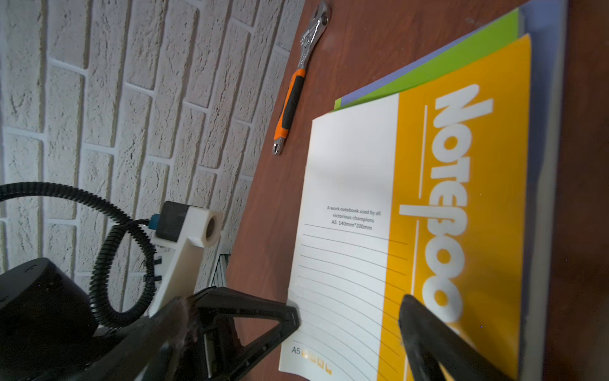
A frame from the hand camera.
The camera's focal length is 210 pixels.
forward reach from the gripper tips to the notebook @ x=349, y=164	0.108 metres
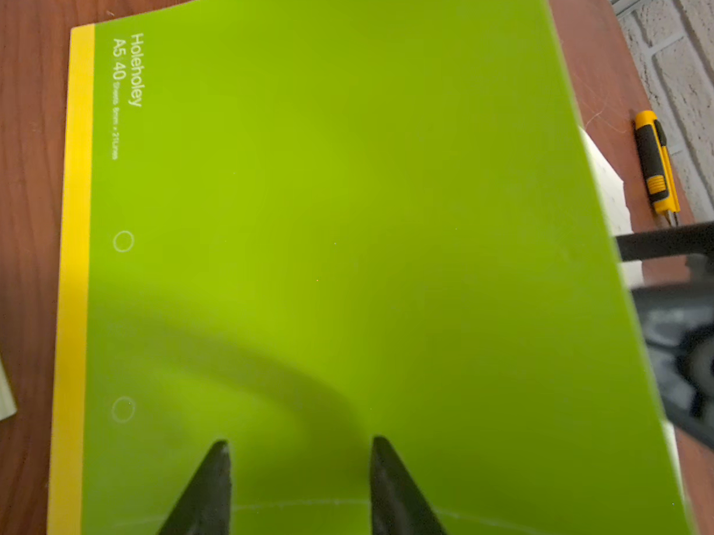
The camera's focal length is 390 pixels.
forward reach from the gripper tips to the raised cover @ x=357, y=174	0.041 metres
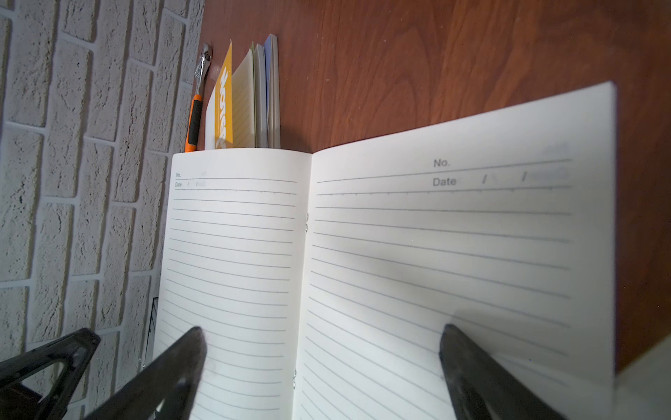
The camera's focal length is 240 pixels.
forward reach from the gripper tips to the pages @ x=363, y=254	0.042 metres
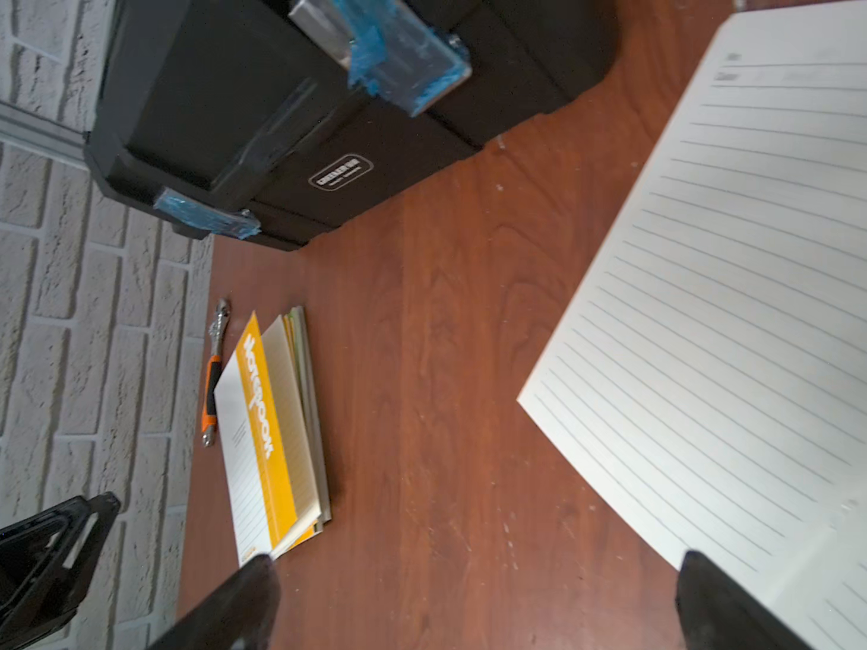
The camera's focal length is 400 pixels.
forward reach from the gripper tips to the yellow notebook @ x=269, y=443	0.239 metres
